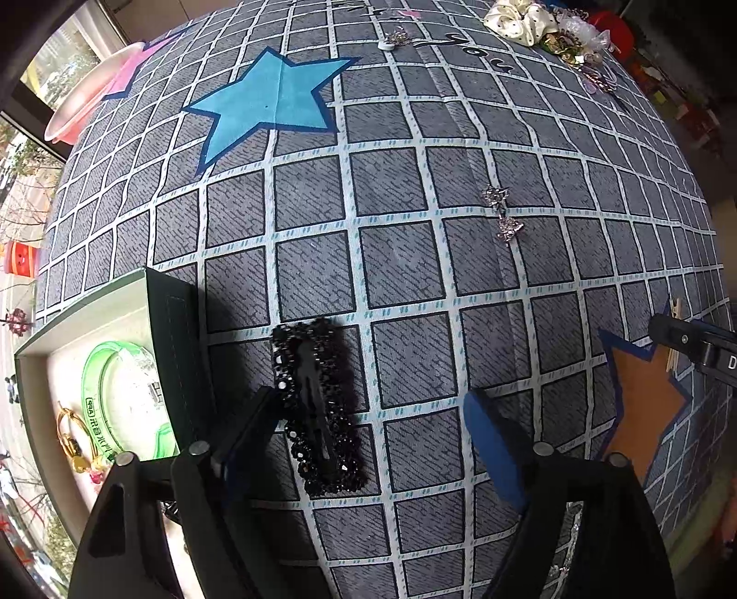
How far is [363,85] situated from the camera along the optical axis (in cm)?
14.0

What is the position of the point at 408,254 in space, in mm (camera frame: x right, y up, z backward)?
(17, 28, -128)

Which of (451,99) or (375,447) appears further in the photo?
(451,99)

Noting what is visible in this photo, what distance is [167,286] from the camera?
0.333 feet

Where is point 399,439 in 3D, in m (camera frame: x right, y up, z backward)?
(0.012, -0.056, -0.118)

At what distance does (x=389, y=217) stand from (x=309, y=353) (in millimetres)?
73

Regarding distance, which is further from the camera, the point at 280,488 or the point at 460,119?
the point at 460,119

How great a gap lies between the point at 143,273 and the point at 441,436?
0.151 metres

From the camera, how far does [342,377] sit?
12.1 cm

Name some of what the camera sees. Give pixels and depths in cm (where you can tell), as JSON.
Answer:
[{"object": "open tray", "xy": [180, 349], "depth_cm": 10.3}, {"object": "counter", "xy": [400, 180], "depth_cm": 13.1}, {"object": "green bangle", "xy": [91, 406]}, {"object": "black beaded hair clip", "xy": [317, 406], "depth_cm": 11.7}, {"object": "yellow hair tie", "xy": [69, 442]}, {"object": "small silver earring", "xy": [506, 228], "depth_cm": 12.8}]

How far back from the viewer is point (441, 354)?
0.123 meters

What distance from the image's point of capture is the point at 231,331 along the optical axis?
0.403 ft

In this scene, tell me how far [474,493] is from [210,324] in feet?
0.510

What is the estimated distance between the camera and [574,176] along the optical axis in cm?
13.5

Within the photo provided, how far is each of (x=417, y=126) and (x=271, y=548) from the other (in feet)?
0.823

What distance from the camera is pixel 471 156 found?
0.439ft

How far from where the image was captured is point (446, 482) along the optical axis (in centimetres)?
11.5

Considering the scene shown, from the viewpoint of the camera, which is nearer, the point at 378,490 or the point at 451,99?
the point at 378,490
